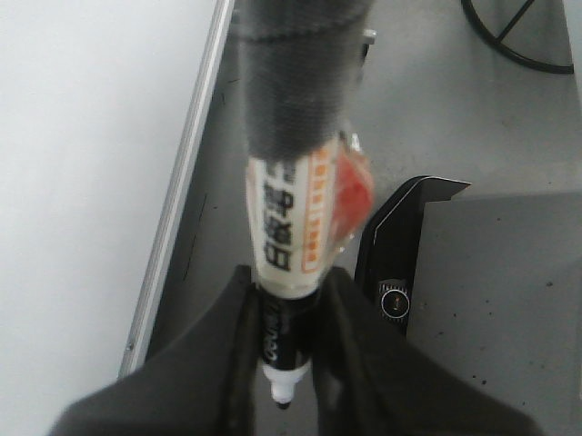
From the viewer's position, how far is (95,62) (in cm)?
28.1

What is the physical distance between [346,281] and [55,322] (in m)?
0.230

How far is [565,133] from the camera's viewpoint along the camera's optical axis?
106.5cm

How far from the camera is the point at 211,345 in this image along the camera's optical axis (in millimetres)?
79

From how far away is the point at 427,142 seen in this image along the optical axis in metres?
1.067

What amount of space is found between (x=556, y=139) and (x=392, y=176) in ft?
1.311

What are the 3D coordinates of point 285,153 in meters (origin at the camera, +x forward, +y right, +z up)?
(0.077, -0.001, 0.008)

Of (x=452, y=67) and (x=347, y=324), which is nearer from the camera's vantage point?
(x=347, y=324)

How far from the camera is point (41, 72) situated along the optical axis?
0.256m

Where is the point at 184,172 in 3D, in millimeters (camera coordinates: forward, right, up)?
(337, -81, 20)

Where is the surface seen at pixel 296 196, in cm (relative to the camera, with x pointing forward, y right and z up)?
(8.2, 0.1, 0.0)

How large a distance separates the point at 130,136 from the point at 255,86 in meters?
0.256

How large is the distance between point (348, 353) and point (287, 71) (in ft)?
0.160

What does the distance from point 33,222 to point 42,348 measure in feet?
0.244

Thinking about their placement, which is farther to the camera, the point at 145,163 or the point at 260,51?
the point at 145,163

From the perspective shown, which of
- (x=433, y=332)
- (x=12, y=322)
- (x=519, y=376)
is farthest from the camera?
(x=433, y=332)

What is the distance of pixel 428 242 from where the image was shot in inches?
29.96

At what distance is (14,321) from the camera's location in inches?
9.84

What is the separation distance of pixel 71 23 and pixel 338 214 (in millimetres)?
246

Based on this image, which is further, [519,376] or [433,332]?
[433,332]

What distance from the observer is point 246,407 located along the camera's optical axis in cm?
7.2

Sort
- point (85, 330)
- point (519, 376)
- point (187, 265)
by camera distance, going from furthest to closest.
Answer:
1. point (187, 265)
2. point (519, 376)
3. point (85, 330)

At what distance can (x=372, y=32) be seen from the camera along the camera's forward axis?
1.116 metres
